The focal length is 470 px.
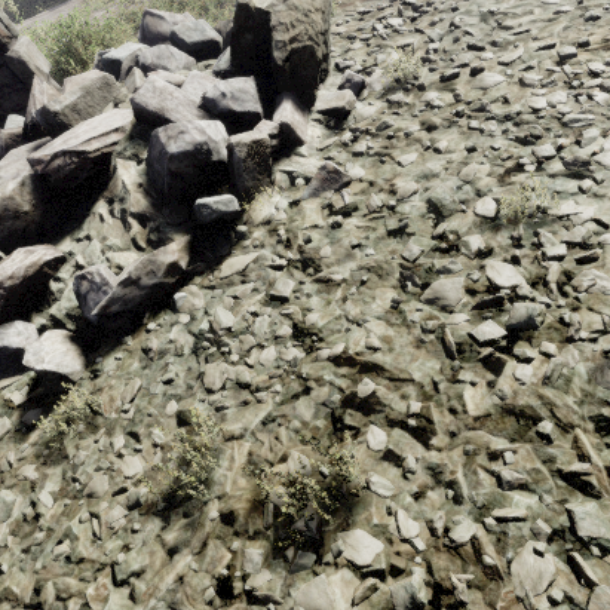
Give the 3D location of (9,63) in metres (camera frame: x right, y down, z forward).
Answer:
(-3.12, -2.53, 5.58)

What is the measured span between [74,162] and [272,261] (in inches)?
68.4

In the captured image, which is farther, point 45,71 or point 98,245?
point 45,71

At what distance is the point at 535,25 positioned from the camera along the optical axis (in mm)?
4130

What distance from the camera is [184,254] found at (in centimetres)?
344

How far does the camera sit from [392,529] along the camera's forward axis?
195 centimetres

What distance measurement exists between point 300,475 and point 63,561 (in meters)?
1.42

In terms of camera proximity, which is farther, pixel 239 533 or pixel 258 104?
pixel 258 104

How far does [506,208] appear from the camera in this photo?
2.84 metres

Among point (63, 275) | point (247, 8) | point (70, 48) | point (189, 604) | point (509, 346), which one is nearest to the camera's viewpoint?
point (189, 604)

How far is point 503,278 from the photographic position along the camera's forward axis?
2.57m

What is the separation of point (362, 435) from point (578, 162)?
2.15 metres

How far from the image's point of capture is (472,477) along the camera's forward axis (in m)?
1.99

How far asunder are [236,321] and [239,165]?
122cm

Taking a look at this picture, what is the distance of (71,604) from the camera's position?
227 centimetres

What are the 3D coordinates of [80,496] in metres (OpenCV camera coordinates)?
(-1.26, 1.09, 2.66)

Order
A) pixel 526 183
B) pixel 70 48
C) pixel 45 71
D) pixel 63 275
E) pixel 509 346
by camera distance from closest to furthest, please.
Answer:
pixel 509 346, pixel 526 183, pixel 63 275, pixel 45 71, pixel 70 48

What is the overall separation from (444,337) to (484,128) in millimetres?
1807

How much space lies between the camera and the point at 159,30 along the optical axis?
549 centimetres

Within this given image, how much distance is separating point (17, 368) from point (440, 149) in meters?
3.39

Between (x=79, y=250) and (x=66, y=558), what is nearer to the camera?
(x=66, y=558)

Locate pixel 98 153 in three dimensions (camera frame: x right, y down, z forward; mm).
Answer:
(-1574, -1139, 3920)

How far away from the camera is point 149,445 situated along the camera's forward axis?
2.72 metres
